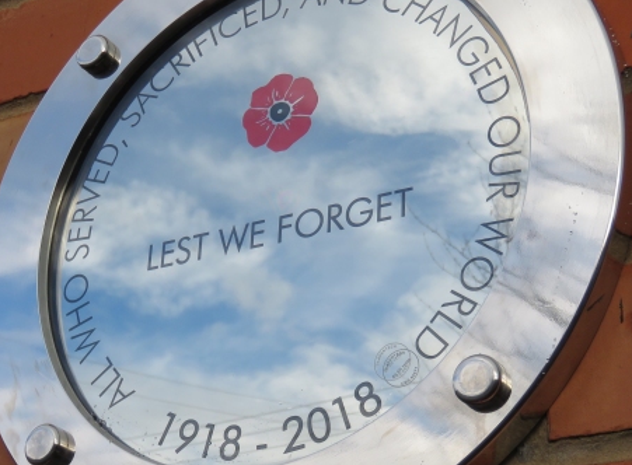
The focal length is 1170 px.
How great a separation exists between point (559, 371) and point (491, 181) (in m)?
0.11

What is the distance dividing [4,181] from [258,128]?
8.3 inches

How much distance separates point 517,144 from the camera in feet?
2.13

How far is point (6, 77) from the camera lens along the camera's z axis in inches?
37.0

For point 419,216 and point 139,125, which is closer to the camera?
point 419,216

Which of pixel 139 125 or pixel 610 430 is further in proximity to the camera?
pixel 139 125

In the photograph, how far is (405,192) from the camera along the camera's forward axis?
68cm

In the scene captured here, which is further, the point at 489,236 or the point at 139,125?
the point at 139,125

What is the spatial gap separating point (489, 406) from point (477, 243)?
0.31ft

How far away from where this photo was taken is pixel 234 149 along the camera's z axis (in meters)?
0.77

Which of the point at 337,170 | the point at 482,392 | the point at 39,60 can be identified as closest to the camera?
the point at 482,392

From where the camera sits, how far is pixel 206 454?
0.67m

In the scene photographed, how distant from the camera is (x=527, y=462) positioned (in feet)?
2.04

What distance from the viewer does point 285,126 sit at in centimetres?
75

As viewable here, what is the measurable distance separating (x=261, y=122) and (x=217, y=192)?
0.05 meters

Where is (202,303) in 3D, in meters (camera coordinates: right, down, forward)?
(-0.07, 0.04, 0.73)

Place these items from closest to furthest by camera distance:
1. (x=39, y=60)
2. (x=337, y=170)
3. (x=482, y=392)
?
(x=482, y=392) < (x=337, y=170) < (x=39, y=60)

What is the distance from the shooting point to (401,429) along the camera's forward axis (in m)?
0.62

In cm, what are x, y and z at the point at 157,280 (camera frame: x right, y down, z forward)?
(-10, 3, 75)

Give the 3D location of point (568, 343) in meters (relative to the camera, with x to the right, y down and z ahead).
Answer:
(0.13, 0.06, 0.60)

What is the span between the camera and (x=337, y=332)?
664 mm

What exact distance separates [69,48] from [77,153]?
0.12 meters

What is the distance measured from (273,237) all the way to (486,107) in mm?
153
